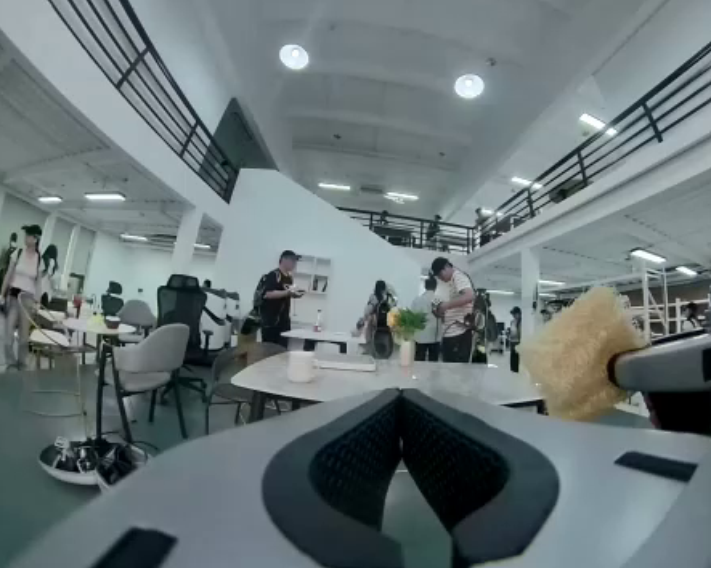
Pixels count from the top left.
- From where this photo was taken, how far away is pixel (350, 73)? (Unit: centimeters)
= 373.0
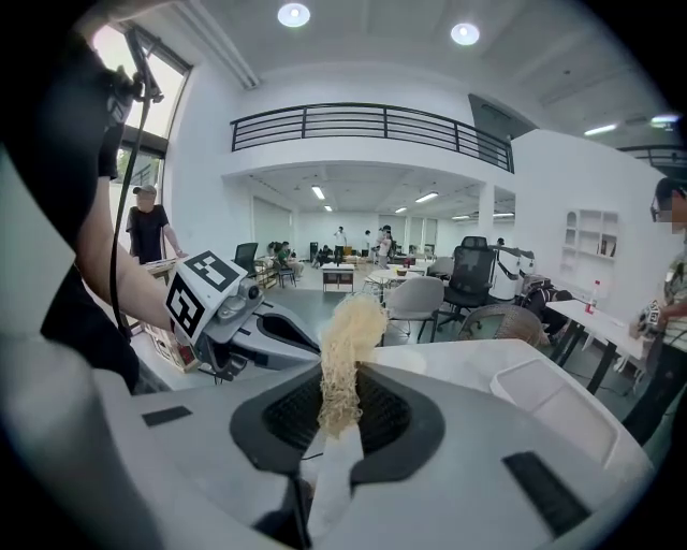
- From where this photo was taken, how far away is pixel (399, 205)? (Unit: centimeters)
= 435.4
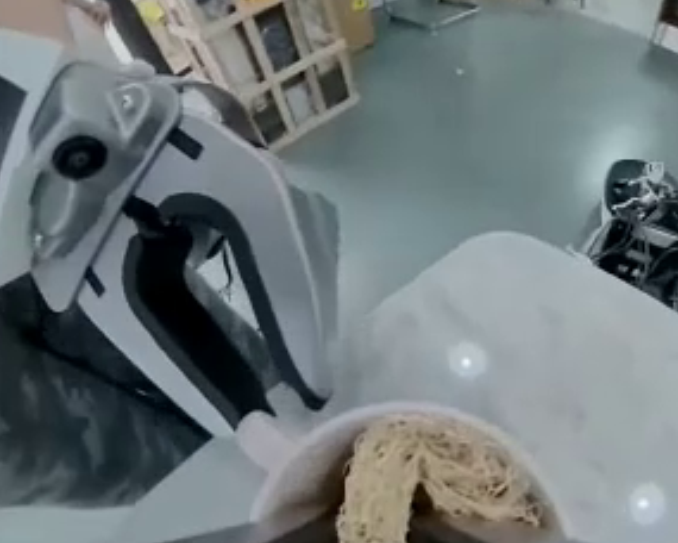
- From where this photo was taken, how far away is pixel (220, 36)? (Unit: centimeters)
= 122.3
